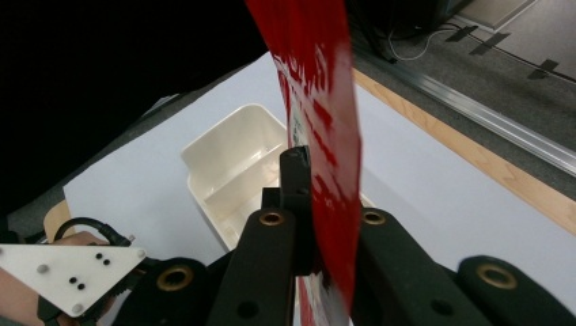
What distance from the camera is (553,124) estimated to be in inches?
43.96

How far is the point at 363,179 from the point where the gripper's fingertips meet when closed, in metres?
0.31

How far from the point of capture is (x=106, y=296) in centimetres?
25.6

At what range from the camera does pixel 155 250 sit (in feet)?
1.35

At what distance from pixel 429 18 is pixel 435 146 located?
1.34 meters

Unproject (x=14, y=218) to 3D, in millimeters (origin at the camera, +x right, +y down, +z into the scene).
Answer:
(-1217, 247, 1307)

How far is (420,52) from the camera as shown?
145.7 cm

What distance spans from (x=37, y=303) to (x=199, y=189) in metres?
0.20

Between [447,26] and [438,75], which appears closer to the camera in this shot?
[438,75]

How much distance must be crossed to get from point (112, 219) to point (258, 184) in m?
0.24

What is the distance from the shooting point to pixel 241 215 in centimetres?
41.0

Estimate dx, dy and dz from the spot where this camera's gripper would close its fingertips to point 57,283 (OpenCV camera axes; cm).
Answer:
(-16.7, 7.7, 8.9)

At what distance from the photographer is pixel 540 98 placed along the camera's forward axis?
1.19 meters

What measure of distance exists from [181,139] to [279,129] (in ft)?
0.70

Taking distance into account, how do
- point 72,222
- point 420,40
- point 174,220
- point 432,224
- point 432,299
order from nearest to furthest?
1. point 432,299
2. point 72,222
3. point 432,224
4. point 174,220
5. point 420,40

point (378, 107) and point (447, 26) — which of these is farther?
point (447, 26)

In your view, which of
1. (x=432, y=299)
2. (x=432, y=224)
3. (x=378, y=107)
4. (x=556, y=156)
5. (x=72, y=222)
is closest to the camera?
(x=432, y=299)

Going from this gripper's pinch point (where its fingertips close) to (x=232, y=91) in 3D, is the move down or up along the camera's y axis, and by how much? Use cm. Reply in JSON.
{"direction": "up", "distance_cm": 13.9}

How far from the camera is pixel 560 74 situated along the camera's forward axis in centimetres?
123.1

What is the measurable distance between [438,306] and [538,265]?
1.206 feet

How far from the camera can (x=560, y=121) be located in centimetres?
111.9

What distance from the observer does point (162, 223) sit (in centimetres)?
43.1

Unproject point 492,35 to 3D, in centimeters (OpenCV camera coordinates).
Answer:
(99.6, -61.6, 142.3)

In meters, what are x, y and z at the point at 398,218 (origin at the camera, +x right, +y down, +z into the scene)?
(0.140, 0.070, 0.371)

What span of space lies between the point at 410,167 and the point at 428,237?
97 millimetres

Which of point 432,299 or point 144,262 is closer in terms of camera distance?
point 432,299

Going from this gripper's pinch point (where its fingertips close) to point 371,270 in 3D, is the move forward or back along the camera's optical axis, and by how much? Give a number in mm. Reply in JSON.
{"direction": "back", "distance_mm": 51}
